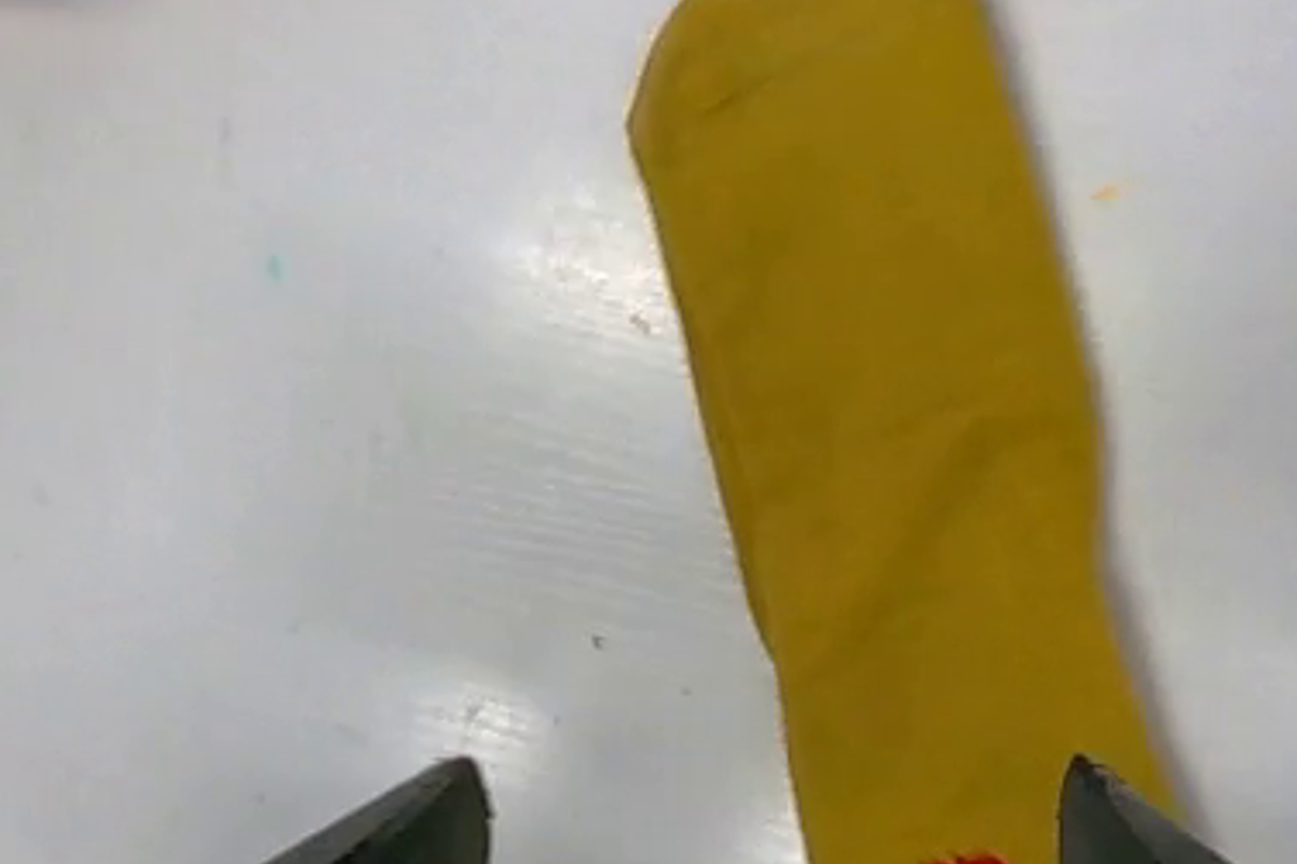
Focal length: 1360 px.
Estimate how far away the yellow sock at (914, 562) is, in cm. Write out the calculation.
Physical size: about 7.9 cm
Edges: (748, 602), (1103, 518)
Size in pixels = sqrt((1103 - 748)^2 + (602 - 518)^2) = 365 px
Depth = focal length * physical size / size in pixels = 1360 * 7.9 / 365 = 29.4 cm
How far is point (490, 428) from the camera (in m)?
0.319
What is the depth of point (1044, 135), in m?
0.273
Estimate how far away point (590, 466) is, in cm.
31.3
